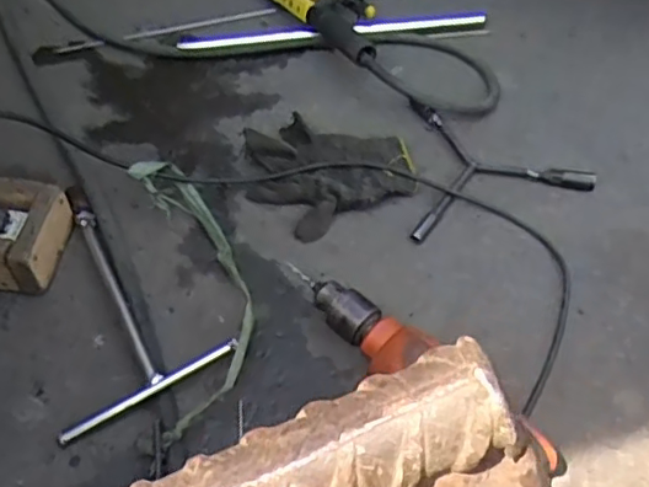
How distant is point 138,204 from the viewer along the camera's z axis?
71.9 cm

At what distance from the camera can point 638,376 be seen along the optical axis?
640 millimetres

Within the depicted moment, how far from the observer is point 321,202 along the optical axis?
0.714 m

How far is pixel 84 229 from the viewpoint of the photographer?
2.246ft

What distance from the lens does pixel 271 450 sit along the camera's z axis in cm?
15.7

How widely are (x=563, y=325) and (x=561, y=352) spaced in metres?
0.028

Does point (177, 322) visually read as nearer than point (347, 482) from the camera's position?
No

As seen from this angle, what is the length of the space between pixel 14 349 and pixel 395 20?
0.571 m

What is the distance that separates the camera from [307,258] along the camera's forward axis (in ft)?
2.277

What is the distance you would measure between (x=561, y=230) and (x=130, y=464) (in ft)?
1.520

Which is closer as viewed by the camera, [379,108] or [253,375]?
[253,375]

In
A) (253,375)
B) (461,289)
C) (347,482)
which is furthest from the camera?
(461,289)

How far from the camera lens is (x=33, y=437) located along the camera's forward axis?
58.2 cm

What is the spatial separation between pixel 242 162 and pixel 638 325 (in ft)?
1.387

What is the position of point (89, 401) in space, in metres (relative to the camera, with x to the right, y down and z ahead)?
(-0.198, 0.133, 0.603)

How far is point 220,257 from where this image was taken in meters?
0.684

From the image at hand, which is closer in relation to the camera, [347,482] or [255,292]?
[347,482]

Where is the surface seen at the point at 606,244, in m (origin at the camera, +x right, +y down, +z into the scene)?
(0.285, 0.001, 0.716)

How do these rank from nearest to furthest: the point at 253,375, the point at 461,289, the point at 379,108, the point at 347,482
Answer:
the point at 347,482 → the point at 253,375 → the point at 461,289 → the point at 379,108

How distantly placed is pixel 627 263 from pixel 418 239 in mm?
211

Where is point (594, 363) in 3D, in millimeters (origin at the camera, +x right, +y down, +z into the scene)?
(247, 110, 649)

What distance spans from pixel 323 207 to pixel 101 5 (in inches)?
16.24

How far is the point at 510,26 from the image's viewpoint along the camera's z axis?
2.852ft
